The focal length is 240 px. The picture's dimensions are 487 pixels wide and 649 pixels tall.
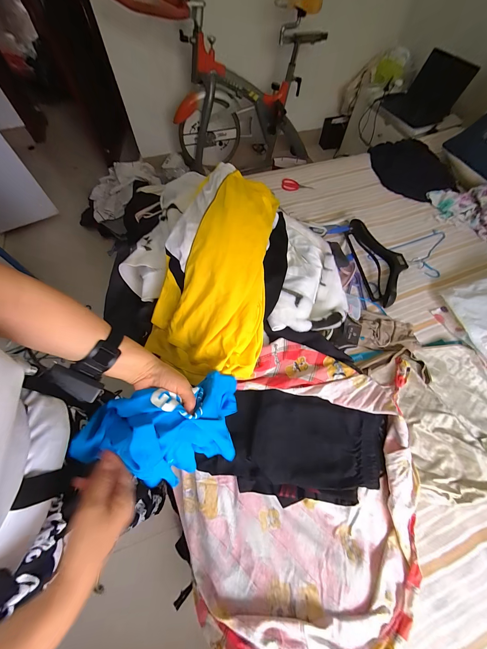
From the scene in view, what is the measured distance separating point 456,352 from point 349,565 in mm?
683

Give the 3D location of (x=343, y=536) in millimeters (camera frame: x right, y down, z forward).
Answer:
(233, 497, 562)

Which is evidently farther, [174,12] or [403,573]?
[174,12]

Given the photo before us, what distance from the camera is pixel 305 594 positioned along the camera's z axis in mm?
508

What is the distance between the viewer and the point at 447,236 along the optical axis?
109.7 centimetres

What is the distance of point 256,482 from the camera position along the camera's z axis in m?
0.604

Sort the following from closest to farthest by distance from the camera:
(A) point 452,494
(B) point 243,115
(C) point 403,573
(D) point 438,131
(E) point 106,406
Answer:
(E) point 106,406 → (C) point 403,573 → (A) point 452,494 → (D) point 438,131 → (B) point 243,115

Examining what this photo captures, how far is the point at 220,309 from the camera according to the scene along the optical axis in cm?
58.1

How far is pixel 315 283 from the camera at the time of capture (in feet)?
2.332

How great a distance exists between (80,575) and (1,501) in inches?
4.32

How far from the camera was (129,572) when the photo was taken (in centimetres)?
104.7

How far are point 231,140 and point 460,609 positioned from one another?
7.880ft

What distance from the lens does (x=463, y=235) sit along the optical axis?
1104 millimetres

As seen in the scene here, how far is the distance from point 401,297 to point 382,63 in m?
2.222

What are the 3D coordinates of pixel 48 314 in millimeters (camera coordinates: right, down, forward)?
(-249, -13, 308)

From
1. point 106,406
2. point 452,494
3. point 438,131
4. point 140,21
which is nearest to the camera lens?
point 106,406

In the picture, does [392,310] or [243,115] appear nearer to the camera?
[392,310]

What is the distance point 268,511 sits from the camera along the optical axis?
0.592m

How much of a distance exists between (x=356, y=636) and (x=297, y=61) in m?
2.615

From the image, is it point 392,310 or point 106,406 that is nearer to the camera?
point 106,406

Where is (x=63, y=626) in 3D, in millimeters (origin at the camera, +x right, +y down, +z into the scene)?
(-170, 284, 226)

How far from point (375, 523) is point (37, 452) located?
2.292 ft

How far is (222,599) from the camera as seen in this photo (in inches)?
20.76
